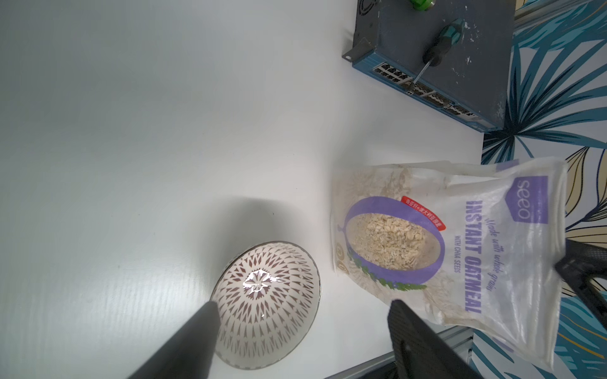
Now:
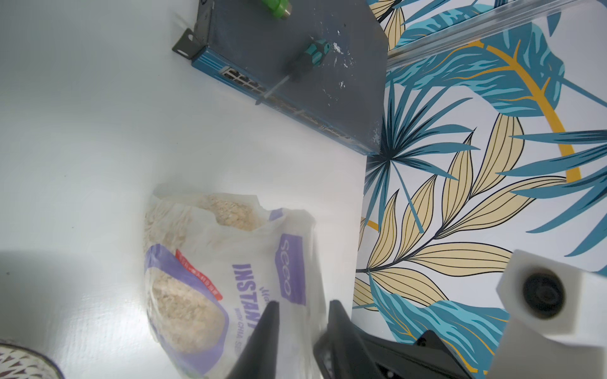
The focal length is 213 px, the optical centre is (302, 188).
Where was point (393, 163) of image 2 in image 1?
[518, 138]
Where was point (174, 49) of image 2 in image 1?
[344, 56]
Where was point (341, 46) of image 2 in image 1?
[468, 21]
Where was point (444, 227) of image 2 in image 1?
[600, 208]
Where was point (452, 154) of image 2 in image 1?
out of view
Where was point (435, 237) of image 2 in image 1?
[586, 219]
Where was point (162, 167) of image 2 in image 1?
[336, 147]
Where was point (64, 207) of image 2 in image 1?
[294, 175]
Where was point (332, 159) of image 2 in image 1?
[451, 138]
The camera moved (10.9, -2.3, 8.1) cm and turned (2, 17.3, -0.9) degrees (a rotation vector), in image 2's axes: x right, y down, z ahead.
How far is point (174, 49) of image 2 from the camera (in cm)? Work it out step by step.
Same point in image 1: (344, 56)
Lens distortion: small, but non-square pixels can throw off triangulation
Estimated depth ≈ 23.4 cm
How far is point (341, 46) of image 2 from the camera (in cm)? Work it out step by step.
Same point in image 1: (468, 21)
Lens distortion: small, but non-square pixels can throw off triangulation
Estimated depth ≈ 40.2 cm
